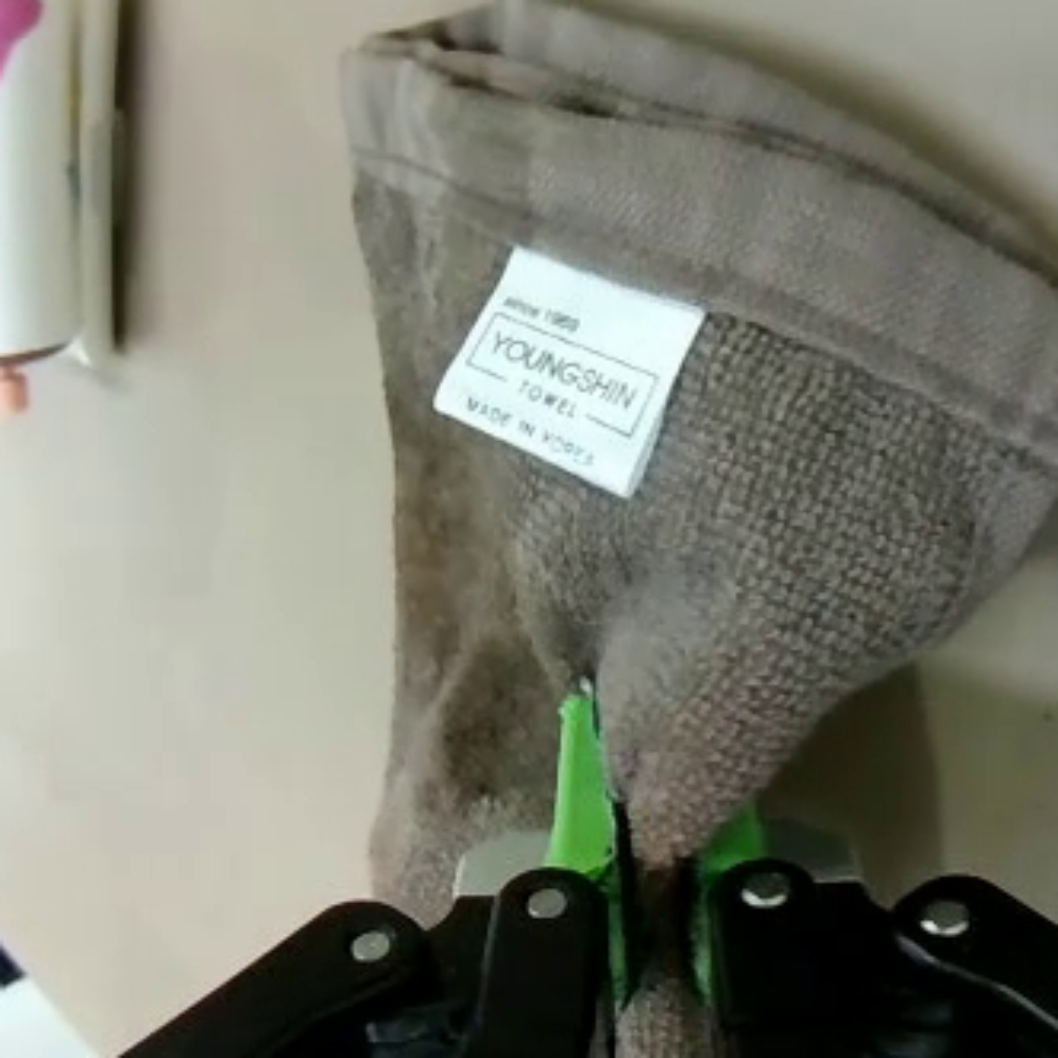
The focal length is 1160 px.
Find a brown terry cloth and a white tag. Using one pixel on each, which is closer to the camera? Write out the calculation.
Brown terry cloth: at (897, 393), depth ≈ 12.5 cm
White tag: at (568, 361), depth ≈ 14.5 cm
Compare the depths: 12.5 < 14.5
Closer to the camera: brown terry cloth
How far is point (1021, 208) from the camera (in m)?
0.141
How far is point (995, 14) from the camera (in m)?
0.141
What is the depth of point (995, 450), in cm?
12.2
